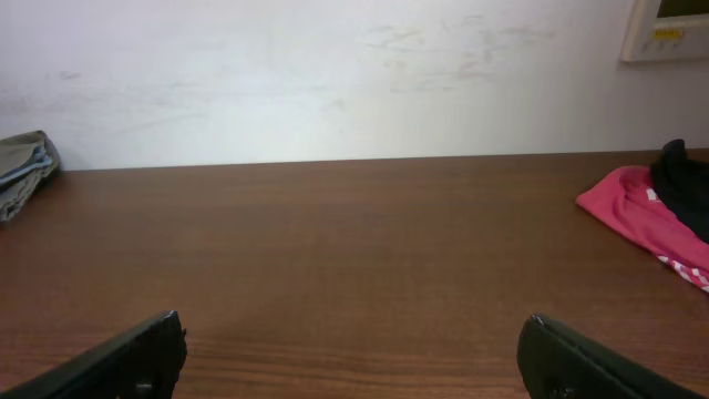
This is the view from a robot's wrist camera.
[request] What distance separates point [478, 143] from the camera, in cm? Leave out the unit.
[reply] 60.3
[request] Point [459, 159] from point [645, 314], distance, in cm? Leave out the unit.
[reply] 35.1
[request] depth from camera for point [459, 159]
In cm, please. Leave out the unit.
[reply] 60.4
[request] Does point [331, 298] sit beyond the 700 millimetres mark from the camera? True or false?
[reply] false
